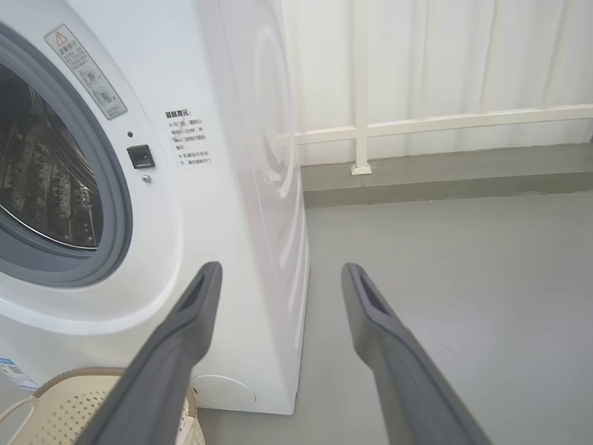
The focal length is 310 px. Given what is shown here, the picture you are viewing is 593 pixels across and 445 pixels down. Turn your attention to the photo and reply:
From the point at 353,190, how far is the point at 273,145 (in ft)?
2.42

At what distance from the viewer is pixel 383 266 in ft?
2.77

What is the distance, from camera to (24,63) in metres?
0.26

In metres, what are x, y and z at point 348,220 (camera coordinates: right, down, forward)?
(0.173, -0.004, 1.073)

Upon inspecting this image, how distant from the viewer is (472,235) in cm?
92.2

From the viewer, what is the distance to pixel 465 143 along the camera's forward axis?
1.27 m

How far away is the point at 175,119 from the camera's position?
0.838 ft

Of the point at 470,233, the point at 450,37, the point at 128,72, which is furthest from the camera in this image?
the point at 450,37

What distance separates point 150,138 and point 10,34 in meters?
0.15

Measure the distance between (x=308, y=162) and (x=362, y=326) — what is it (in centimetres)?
128.3

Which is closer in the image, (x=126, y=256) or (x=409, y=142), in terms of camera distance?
(x=126, y=256)

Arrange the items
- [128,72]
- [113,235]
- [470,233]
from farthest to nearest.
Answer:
1. [470,233]
2. [113,235]
3. [128,72]

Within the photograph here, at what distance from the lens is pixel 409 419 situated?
60 millimetres

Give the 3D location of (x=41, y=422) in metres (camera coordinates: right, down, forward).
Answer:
(-0.417, 0.326, 0.424)

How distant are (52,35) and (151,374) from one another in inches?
12.60

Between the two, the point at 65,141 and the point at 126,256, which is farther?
the point at 65,141

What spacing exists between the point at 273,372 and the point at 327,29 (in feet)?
3.66

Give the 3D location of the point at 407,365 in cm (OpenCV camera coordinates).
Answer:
(2.6, 3.4, 7.1)

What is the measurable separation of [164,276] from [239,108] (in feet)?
0.73

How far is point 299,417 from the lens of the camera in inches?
19.85

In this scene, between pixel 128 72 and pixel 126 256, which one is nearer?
pixel 128 72

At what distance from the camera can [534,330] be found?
2.033ft

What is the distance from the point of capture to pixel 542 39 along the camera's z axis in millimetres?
1035
